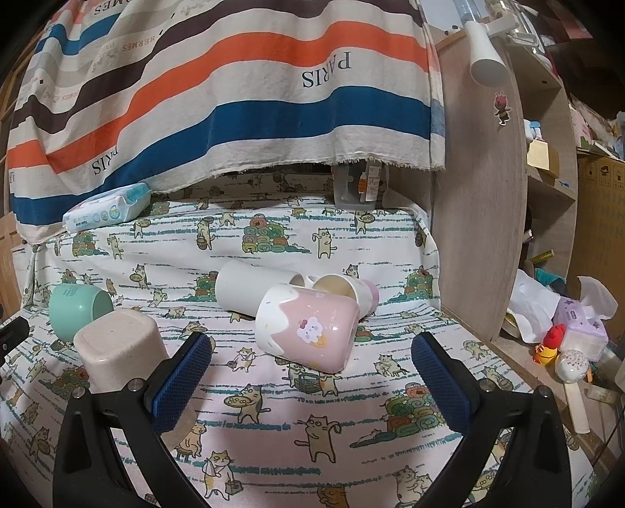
Estimate the pink cup at [307, 327]'s real width, not how big it looks in the image. Answer: ~0.097 metres
Would you say the cat-patterned sheet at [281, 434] or the white cup at [241, 284] is farther from the camera? Answer: The white cup
